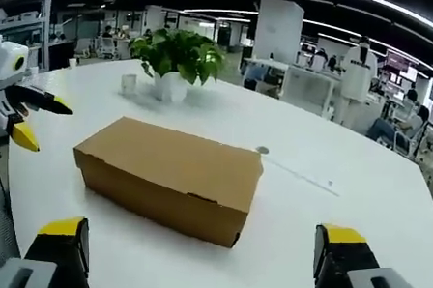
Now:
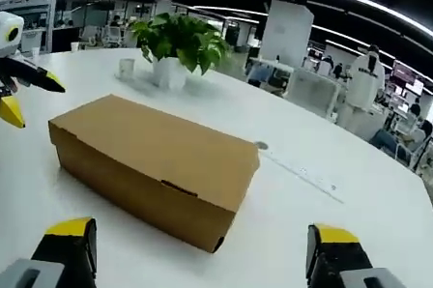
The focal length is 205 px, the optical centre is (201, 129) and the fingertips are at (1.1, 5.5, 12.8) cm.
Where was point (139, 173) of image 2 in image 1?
[165, 188]
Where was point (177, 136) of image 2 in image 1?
[191, 153]
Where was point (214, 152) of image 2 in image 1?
[224, 164]
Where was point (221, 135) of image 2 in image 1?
[227, 148]
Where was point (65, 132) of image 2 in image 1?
[91, 158]
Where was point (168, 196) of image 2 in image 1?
[188, 204]
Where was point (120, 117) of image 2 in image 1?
[138, 140]
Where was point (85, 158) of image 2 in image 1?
[109, 178]
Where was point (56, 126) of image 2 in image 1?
[82, 152]
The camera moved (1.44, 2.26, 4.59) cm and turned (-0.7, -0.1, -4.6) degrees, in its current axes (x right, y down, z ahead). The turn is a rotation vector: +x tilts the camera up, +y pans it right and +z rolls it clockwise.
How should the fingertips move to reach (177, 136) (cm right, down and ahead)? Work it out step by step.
In image 1: (191, 153)
Lens distortion: too large to triangulate
Depth ~ 28.5 cm
Right of the camera = (x - centre x) * depth / focal length = (177 - 201) * 28.5 / 205 = -3.3 cm
Down from the camera = (y - centre y) * depth / focal length = (136 - 129) * 28.5 / 205 = 1.0 cm
From the fingertips = (right, down, depth) - fingertips = (-3.3, 1.0, 28.5) - (1.1, 5.5, 12.8) = (-4.4, -4.5, 15.7) cm
Would the fingertips close on that exact spot? no
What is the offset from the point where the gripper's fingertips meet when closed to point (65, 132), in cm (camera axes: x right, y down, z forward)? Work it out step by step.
In image 1: (91, 158)
Lens distortion: too large to triangulate
Depth ~ 24.3 cm
Right of the camera ~ -19.2 cm
Down from the camera ~ 0.5 cm
From the fingertips = (right, down, depth) - fingertips = (-19.2, 0.5, 24.3) - (1.1, 5.5, 12.8) = (-20.3, -5.0, 11.5) cm
Would the fingertips close on that exact spot? no
